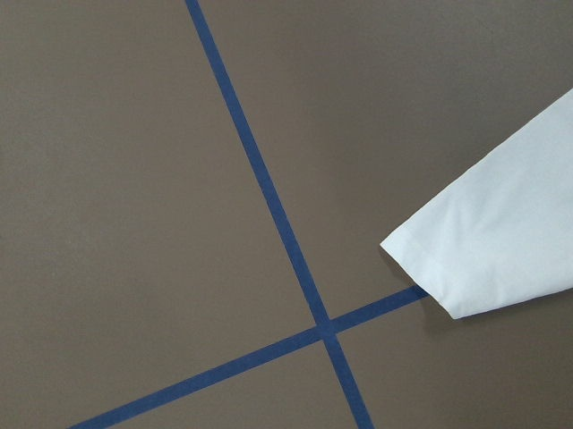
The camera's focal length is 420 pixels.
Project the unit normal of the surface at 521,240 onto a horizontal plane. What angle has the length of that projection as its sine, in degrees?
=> 5°
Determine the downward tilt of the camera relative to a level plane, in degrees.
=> 78°
